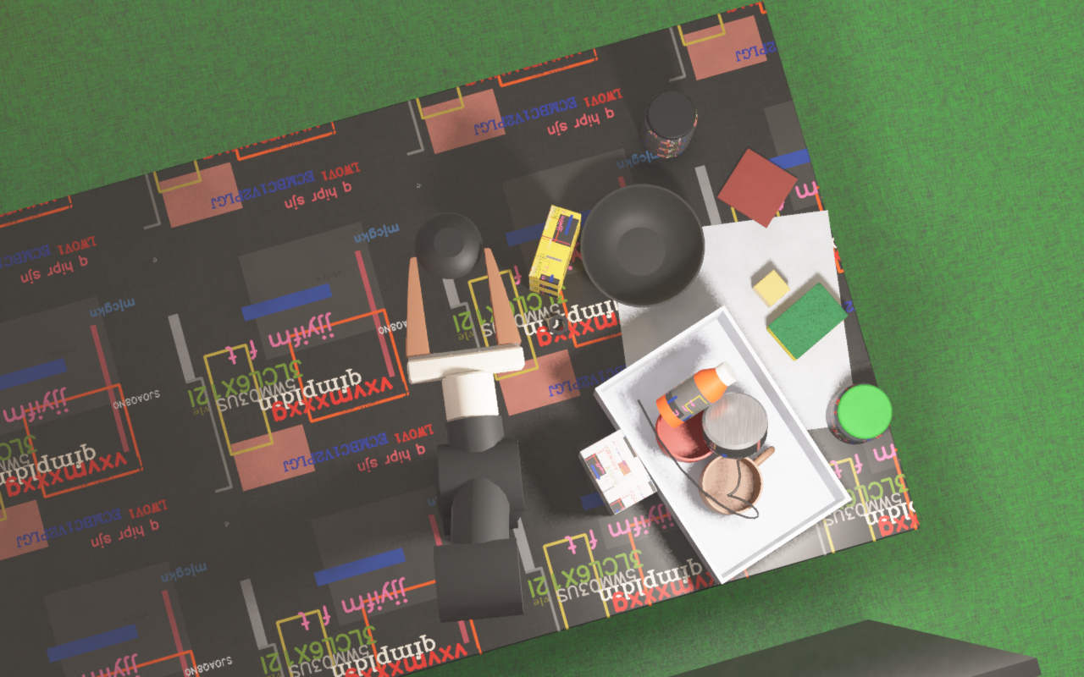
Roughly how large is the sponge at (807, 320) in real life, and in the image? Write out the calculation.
True size ≈ 9.4 cm
Edge pixels: (780, 344), (833, 299)
Size in the image = √((833 − 780)² + (344 − 299)²) = 70 px
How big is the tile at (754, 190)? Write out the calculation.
True size ≈ 8.0 cm
Edge pixels: (741, 213), (772, 163)
Size in the image = √((772 − 741)² + (213 − 163)²) = 59 px
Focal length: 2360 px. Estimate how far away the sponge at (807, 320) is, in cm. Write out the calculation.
Distance = focal length × true size ÷ size in the image = 2360 × 9.4 ÷ 70 = 316.9 cm
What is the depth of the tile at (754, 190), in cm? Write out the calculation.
Distance = focal length × true size ÷ size in the image = 2360 × 8.0 ÷ 59 = 320.0 cm
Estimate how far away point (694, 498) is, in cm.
316.4
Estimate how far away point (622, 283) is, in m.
3.180
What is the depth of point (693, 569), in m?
3.159
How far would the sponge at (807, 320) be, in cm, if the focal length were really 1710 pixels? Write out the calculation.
Distance = focal length × true size ÷ size in the image = 1710 × 9.4 ÷ 70 = 229.6 cm
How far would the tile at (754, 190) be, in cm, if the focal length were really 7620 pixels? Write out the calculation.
Distance = focal length × true size ÷ size in the image = 7620 × 8.0 ÷ 59 = 1033.2 cm
